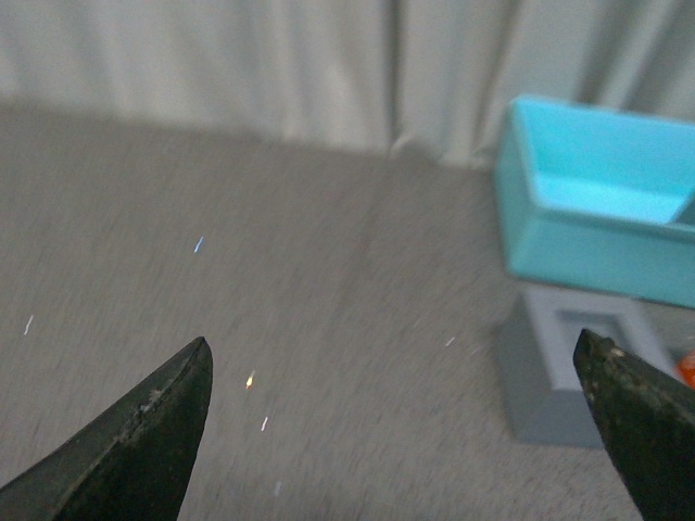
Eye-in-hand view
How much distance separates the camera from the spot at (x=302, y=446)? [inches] 12 inches or so.
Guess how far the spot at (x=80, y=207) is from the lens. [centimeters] That's 49 centimeters.
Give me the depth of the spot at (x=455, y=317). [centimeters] 41 centimeters or so.
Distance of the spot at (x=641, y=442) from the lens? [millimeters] That's 80 millimeters.
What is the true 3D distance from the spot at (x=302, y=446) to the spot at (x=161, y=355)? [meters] 0.14 meters
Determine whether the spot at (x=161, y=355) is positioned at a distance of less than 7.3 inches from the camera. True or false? false
